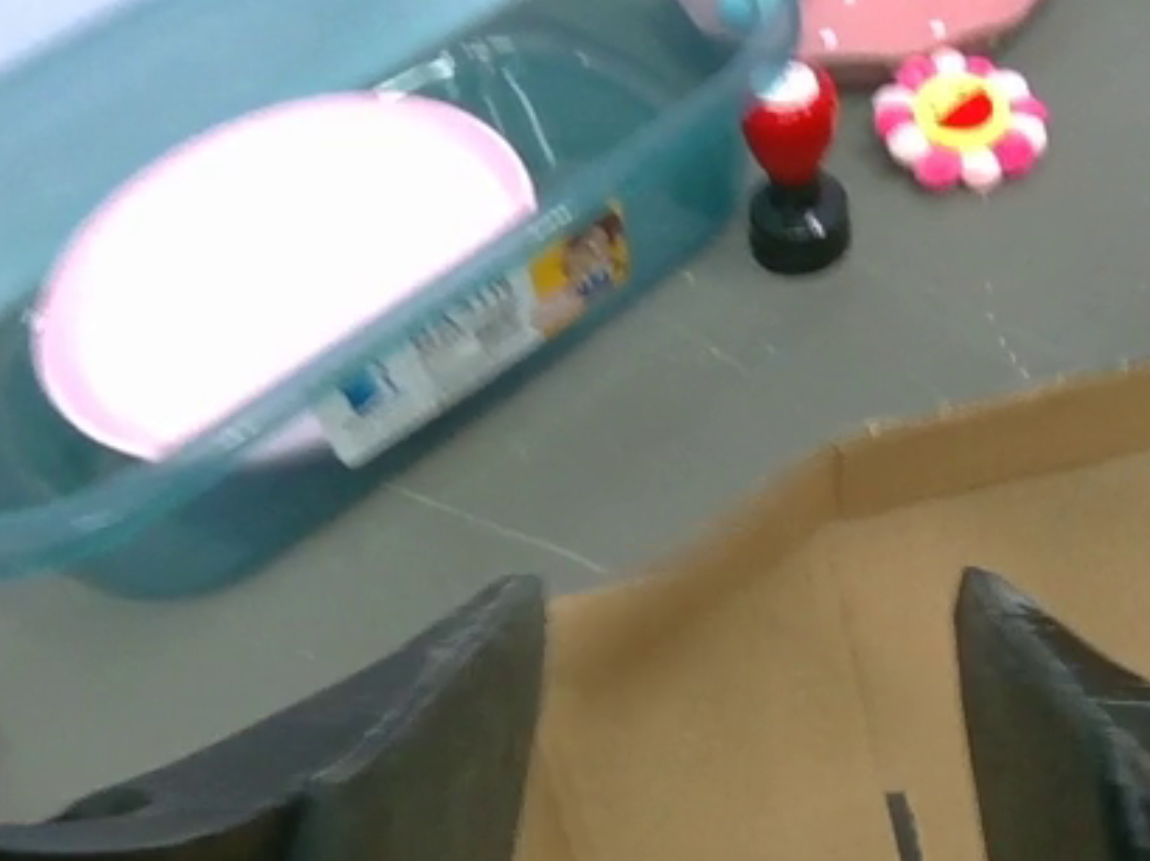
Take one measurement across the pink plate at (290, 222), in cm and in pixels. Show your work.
Physical size: about 19.6 cm
Edge pixels: (42, 388), (461, 111)
Apparent size = sqrt((461 - 42)^2 + (388 - 111)^2) = 502 px
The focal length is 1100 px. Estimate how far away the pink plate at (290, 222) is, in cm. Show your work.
Distance = focal length * physical size / apparent size = 1100 * 19.6 / 502 = 42.9 cm
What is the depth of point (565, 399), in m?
0.410
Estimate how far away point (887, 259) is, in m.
0.432
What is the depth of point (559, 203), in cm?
35.1
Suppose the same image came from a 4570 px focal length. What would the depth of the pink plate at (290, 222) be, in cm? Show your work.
Distance = focal length * physical size / apparent size = 4570 * 19.6 / 502 = 178.4 cm
